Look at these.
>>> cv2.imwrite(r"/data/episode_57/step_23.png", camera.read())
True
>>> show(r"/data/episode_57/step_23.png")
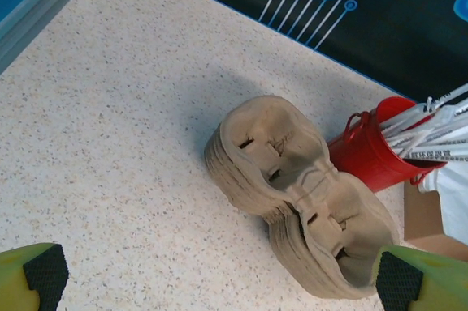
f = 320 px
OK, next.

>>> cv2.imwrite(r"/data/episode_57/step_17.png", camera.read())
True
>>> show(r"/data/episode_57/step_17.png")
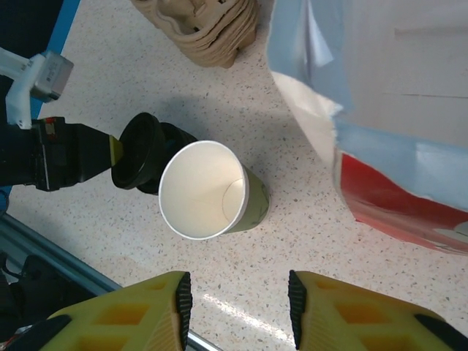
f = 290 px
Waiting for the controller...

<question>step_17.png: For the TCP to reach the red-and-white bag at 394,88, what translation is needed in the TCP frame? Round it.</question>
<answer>right by 0.17m, up by 0.03m, forward by 0.24m</answer>
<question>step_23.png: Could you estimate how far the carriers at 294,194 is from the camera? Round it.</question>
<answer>0.30m</answer>
